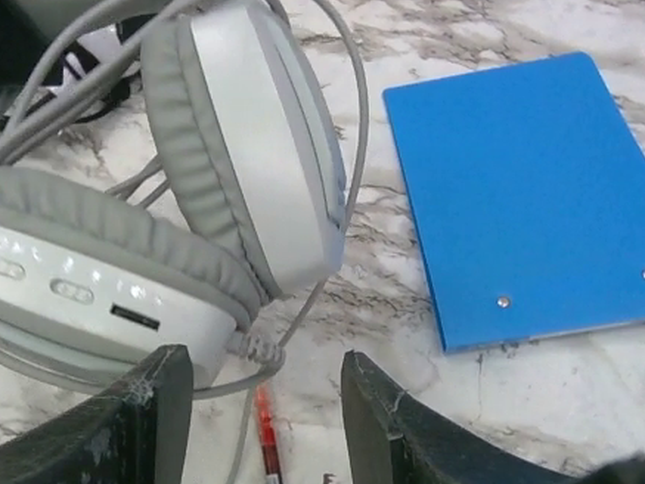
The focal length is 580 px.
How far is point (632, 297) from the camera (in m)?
0.346
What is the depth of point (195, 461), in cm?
37.2
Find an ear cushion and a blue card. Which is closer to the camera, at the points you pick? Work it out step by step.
Ear cushion: pixel (71, 214), depth ≈ 17.0 cm
Blue card: pixel (552, 232), depth ≈ 37.7 cm
Compare the depths: 17.0 < 37.7
Answer: ear cushion
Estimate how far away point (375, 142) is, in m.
0.449
